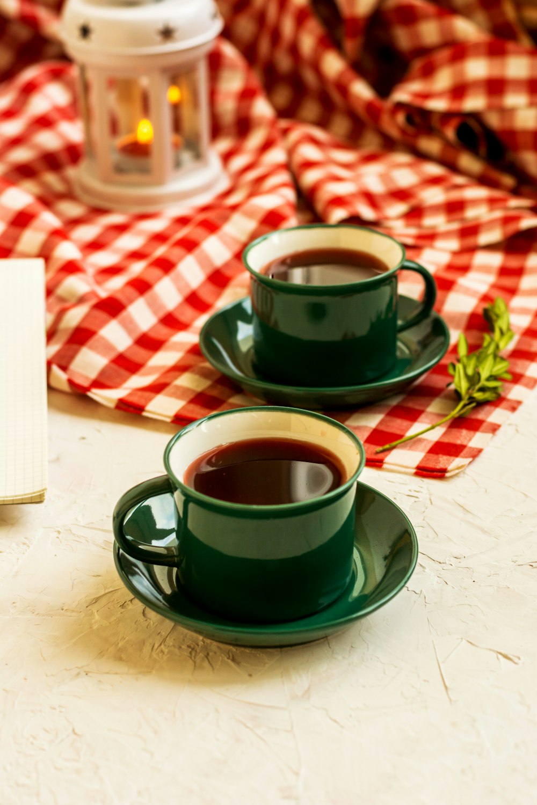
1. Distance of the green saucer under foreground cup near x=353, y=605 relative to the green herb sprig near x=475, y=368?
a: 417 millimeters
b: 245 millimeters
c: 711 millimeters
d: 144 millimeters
b
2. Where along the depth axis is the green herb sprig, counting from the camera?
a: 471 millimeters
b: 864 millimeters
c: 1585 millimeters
b
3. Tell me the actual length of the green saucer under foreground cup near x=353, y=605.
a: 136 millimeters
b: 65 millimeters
a
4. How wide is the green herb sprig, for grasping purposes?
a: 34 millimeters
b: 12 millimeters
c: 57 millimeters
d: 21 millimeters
a
